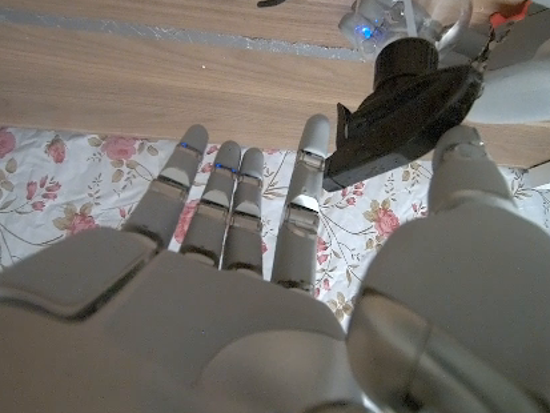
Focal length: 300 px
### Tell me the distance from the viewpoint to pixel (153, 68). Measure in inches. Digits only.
14.7

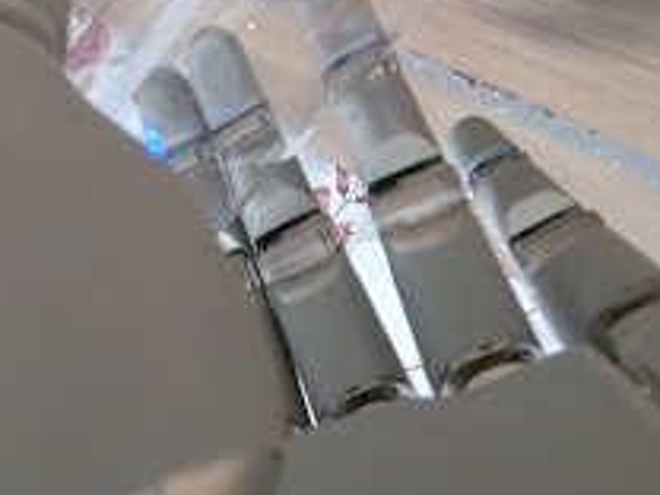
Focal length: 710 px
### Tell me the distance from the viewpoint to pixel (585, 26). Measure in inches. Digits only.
7.6

